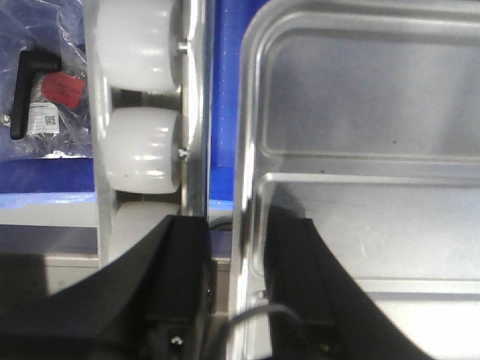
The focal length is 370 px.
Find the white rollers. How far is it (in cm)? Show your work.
Pixel: (142, 151)
Edge pixels: (143, 107), (143, 193)
Size in pixels = 193 - 107 = 86 px
True size: about 3.0 cm
Distance = focal length * true size / size in pixels = 370 * 3.0 / 86 = 12.9 cm
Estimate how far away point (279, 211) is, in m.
0.12
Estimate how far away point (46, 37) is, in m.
0.53
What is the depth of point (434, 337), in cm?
13.6
